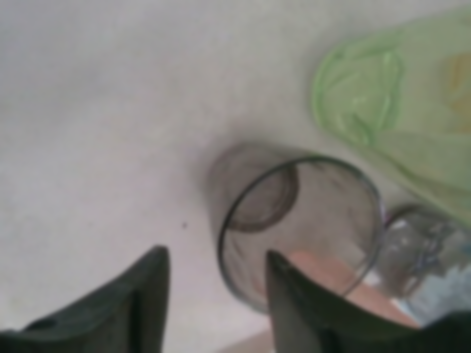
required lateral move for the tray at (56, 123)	Left
